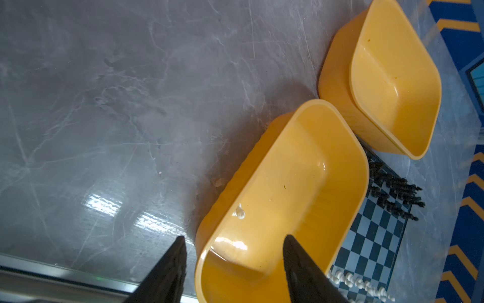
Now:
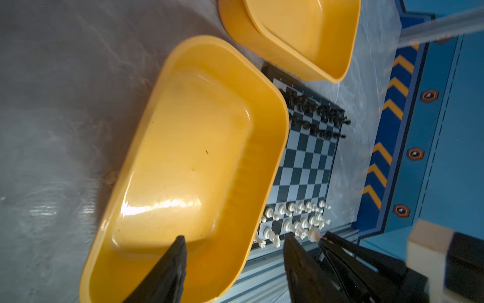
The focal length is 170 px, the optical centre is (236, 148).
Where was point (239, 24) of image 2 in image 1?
[337, 96]
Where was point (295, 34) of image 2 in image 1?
[372, 111]
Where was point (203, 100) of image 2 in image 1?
[292, 144]
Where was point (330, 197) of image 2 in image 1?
[391, 290]
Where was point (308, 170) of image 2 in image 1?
[371, 243]
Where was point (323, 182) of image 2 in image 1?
[386, 264]
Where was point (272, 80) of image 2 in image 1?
hidden
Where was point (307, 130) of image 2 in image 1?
[375, 198]
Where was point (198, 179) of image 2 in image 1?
[272, 209]
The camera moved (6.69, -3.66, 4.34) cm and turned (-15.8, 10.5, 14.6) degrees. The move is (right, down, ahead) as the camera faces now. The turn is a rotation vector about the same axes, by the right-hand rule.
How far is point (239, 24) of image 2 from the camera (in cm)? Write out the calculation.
In image 1: (337, 96)
Lens distortion: small, but non-square pixels can throw off triangulation
Estimated depth: about 18.9 cm
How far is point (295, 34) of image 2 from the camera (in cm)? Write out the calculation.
In image 1: (372, 111)
Lens distortion: small, but non-square pixels can throw off triangulation
Estimated depth: about 29.3 cm
